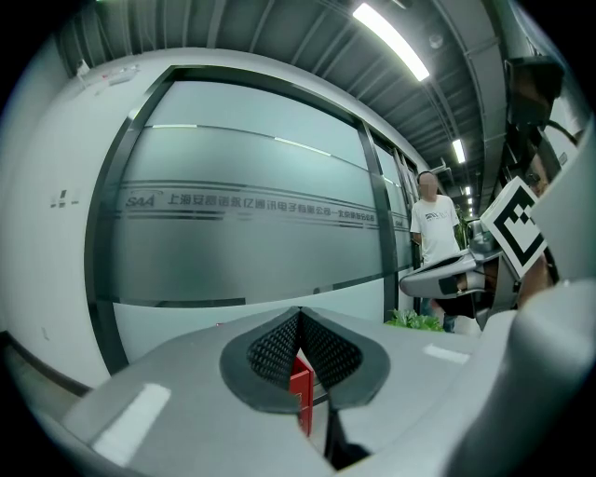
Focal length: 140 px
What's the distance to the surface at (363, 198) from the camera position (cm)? 117.4
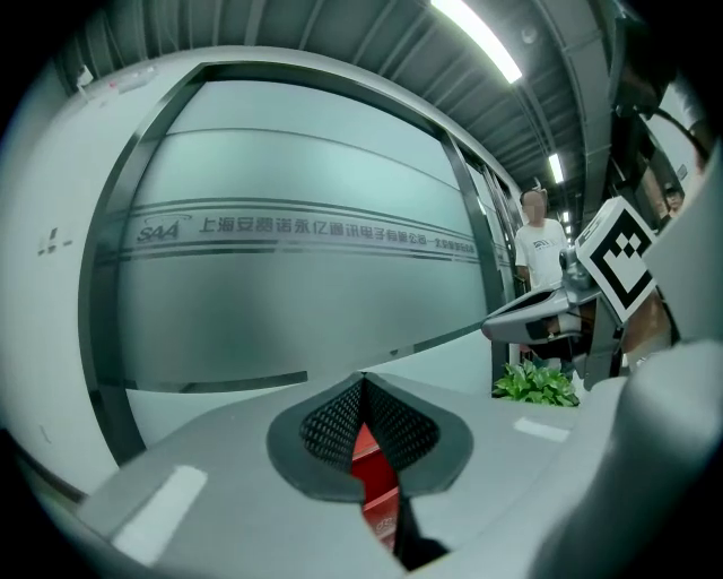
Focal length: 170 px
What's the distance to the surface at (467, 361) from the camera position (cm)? 88.4
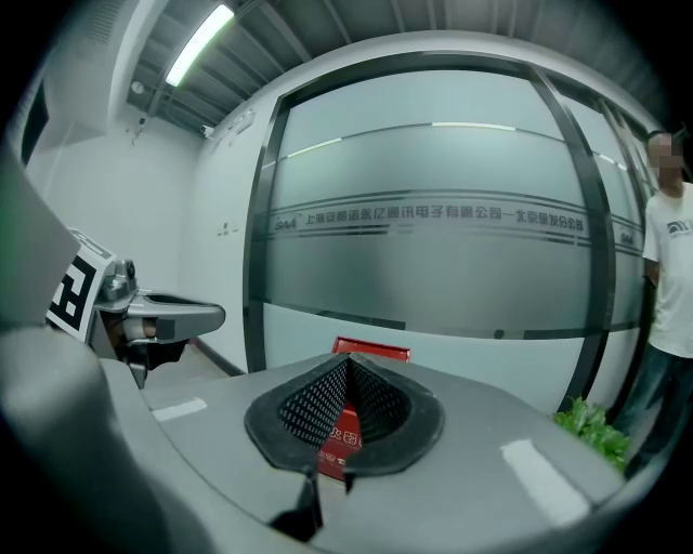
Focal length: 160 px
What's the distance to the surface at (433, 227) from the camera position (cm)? 65.4
